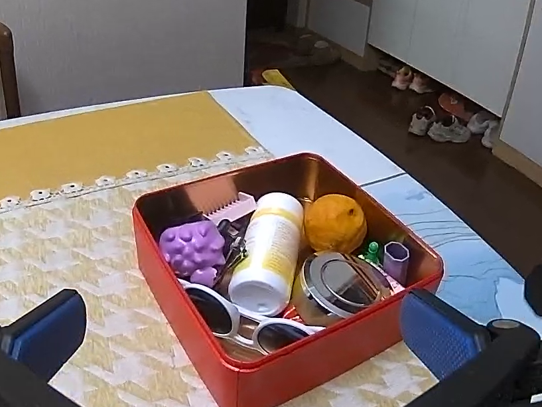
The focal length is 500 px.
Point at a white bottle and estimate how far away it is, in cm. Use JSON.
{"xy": [268, 254], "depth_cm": 36.1}
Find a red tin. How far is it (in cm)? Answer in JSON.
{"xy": [320, 357], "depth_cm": 30.2}
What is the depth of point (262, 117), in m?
0.658
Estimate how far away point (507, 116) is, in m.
1.988
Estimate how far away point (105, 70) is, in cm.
134.6
